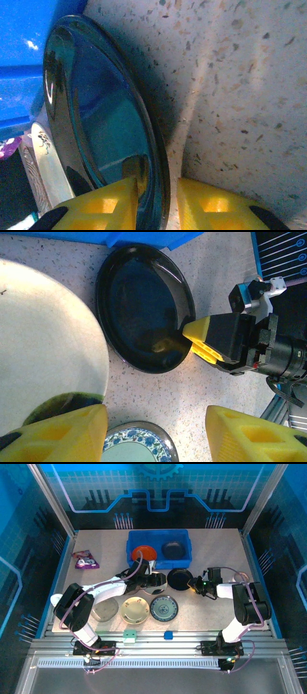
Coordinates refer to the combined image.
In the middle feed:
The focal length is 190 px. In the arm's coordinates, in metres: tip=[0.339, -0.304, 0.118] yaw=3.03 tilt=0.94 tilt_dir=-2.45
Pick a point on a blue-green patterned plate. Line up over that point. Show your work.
Blue-green patterned plate: pixel (139, 445)
Going straight down, the gripper lands at: (81, 397)
Gap right in the picture: about 0.071 m
Gap up in the picture: about -0.058 m
Picture right, in the arm's axes = (cos(yaw), sin(yaw)) = (cos(3.03), sin(3.03)) = (-0.994, 0.111)
Picture up, in the arm's axes = (-sin(yaw), cos(yaw)) = (-0.111, -0.994)
Move = gap right * picture right + gap up * picture up = 0.071 * (-0.994, 0.111) + (-0.058) * (-0.111, -0.994) = (-0.064, 0.066) m
New position = tip + move = (0.339, -0.304) + (-0.064, 0.066) = (0.275, -0.238) m
Distance to move = sqrt((-0.064)^2 + 0.066^2) = 0.092 m
Already lined up (within 0.02 m)? 0.092 >= 0.02, so no
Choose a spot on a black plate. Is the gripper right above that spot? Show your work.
Black plate: pixel (139, 303)
Going straight down, the gripper lands at: (81, 397)
Gap right in the picture: about 0.063 m
Gap up in the picture: about 0.102 m
Picture right, in the arm's axes = (cos(yaw), sin(yaw)) = (cos(3.03), sin(3.03)) = (-0.994, 0.111)
Picture up, in the arm's axes = (-sin(yaw), cos(yaw)) = (-0.111, -0.994)
Move = gap right * picture right + gap up * picture up = 0.063 * (-0.994, 0.111) + 0.102 * (-0.111, -0.994) = (-0.074, -0.094) m
New position = tip + move = (0.339, -0.304) + (-0.074, -0.094) = (0.265, -0.398) m
Distance to move = sqrt((-0.074)^2 + (-0.094)^2) = 0.120 m
Lined up (within 0.02 m)? 0.120 >= 0.02, so no
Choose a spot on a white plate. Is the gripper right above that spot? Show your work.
White plate: pixel (43, 341)
Going straight down, the gripper lands at: (81, 397)
Gap right in the picture: about -0.031 m
Gap up in the picture: about 0.046 m
Picture right, in the arm's axes = (cos(yaw), sin(yaw)) = (cos(3.03), sin(3.03)) = (-0.994, 0.111)
Picture up, in the arm's axes = (-sin(yaw), cos(yaw)) = (-0.111, -0.994)
Move = gap right * picture right + gap up * picture up = -0.031 * (-0.994, 0.111) + 0.046 * (-0.111, -0.994) = (0.026, -0.049) m
New position = tip + move = (0.339, -0.304) + (0.026, -0.049) = (0.365, -0.353) m
Distance to move = sqrt(0.026^2 + (-0.049)^2) = 0.055 m
Lined up (within 0.02 m)? 0.055 >= 0.02, so no
